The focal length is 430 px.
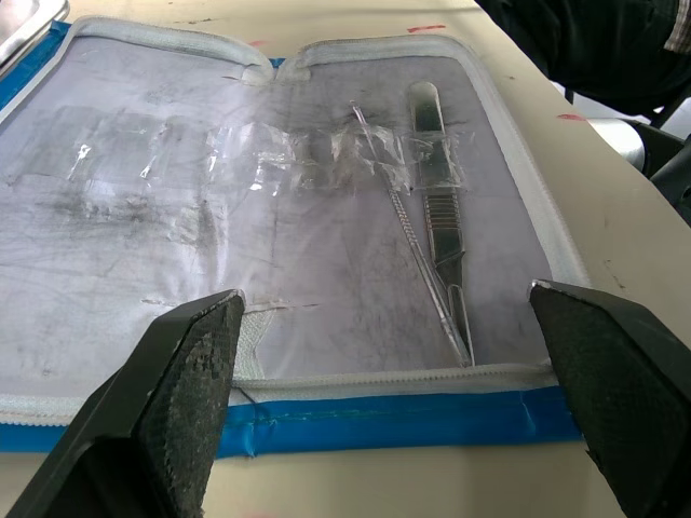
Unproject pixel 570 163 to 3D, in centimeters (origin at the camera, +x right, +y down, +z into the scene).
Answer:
(7.1, -3.0, 13.5)

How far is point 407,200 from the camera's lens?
0.119 m

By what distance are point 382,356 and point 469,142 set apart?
79 mm

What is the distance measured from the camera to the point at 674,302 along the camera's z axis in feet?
0.334

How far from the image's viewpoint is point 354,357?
91 millimetres

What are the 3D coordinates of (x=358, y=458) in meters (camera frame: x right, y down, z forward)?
(0.002, 0.038, 0.079)

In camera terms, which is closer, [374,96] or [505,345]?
[505,345]

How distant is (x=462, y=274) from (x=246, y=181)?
0.216ft

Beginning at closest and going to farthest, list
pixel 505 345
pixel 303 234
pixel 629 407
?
pixel 629 407
pixel 505 345
pixel 303 234

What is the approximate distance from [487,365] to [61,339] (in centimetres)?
9.0

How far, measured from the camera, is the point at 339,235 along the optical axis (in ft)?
0.362

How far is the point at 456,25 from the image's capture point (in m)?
0.215

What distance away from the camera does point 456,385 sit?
83 millimetres

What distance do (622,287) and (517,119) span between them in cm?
7.5

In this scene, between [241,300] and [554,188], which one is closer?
[241,300]

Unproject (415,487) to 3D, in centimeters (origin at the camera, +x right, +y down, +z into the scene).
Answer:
(1.2, 4.1, 7.5)

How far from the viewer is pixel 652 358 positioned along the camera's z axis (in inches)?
2.38

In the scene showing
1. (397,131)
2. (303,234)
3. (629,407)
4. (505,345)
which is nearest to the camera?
(629,407)

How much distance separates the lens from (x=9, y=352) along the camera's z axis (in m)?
0.086

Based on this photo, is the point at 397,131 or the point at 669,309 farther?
the point at 397,131

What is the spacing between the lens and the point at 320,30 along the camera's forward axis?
21.6 centimetres

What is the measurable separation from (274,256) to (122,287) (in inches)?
1.47

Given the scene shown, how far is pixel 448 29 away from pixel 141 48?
5.68 inches
